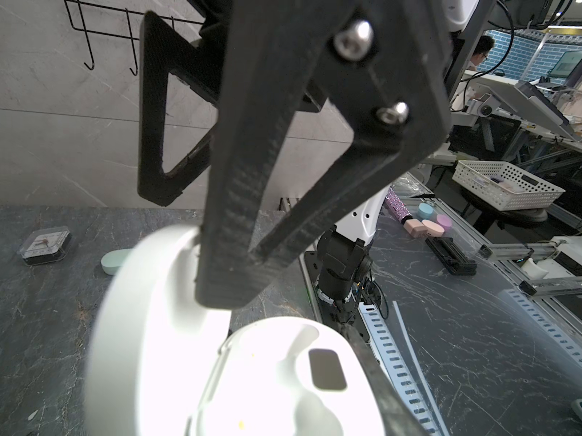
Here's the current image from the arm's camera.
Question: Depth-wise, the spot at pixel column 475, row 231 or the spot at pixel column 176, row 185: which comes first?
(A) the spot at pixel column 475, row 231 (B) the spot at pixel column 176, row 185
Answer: B

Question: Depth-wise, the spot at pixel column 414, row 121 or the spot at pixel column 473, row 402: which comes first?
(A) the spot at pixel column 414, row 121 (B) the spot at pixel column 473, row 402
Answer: A

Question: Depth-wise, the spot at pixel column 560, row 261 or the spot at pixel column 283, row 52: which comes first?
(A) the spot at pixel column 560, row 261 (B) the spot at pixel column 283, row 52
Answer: B

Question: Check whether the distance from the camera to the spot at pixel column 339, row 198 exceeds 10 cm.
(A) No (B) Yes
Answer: A

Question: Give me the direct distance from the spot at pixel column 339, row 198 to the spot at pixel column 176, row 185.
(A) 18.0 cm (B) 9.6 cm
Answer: B

